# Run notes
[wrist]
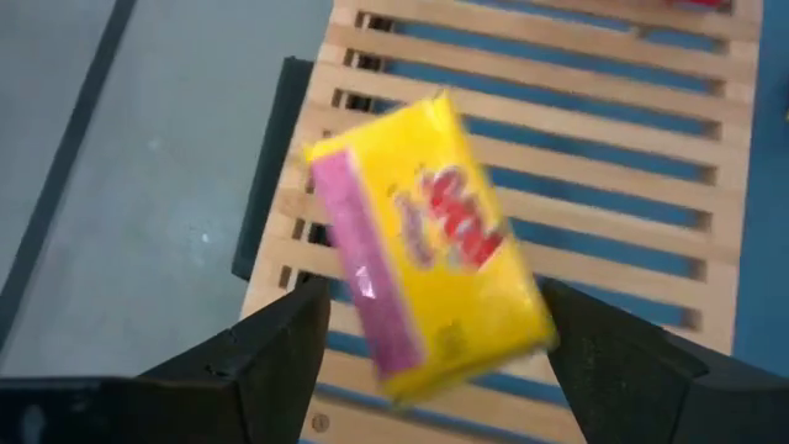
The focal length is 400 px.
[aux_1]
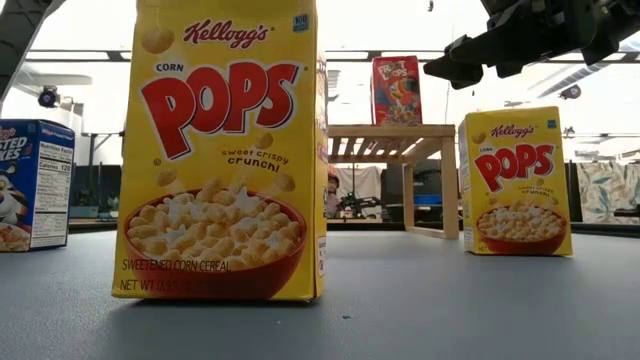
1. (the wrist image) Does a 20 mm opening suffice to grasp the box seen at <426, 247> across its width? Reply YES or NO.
NO
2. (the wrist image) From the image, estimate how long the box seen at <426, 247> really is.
65 mm
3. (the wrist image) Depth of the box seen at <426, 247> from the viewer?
91 mm
